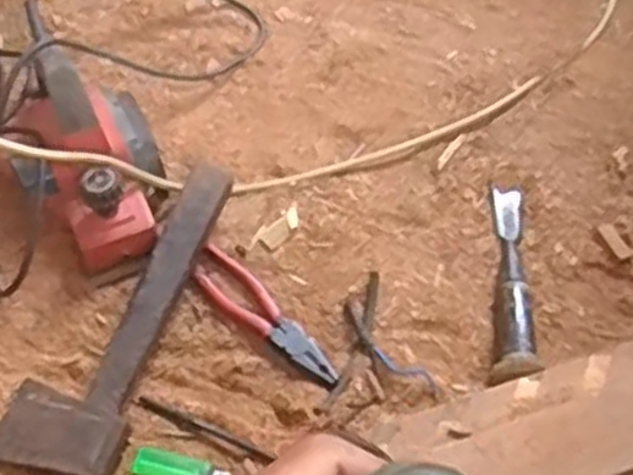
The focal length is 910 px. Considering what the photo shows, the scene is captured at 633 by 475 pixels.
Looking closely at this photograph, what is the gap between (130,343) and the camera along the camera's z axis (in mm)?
813

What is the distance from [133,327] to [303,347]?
159mm

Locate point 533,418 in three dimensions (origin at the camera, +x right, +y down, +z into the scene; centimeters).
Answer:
(18.1, 15.1, 78.5)

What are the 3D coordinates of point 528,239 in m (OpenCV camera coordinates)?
(0.213, 0.002, 0.940)

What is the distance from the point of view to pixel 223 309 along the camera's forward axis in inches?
34.46

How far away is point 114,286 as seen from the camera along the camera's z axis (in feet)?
2.914

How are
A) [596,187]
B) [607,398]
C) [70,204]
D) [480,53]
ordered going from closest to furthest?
[607,398] → [70,204] → [596,187] → [480,53]

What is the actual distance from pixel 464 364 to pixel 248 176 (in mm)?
303

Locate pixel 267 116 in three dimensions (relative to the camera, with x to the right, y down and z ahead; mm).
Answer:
(-57, -138, 1041)

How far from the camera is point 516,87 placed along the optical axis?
108.4 cm

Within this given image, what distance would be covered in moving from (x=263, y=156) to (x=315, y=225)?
118mm

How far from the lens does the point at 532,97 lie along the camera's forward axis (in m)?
1.075

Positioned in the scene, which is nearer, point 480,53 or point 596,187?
point 596,187

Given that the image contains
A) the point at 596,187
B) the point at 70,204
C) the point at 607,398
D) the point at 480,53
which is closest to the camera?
the point at 607,398

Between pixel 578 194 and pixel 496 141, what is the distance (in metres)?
0.106

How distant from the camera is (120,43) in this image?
1.106 m

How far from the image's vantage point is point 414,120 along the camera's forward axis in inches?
41.20

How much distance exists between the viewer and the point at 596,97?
3.542 feet

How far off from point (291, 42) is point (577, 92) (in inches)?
13.40

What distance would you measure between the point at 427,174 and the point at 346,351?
0.777 ft

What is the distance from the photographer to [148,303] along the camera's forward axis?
83.2 centimetres

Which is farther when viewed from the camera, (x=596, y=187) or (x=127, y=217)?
(x=596, y=187)

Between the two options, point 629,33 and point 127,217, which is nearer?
point 127,217
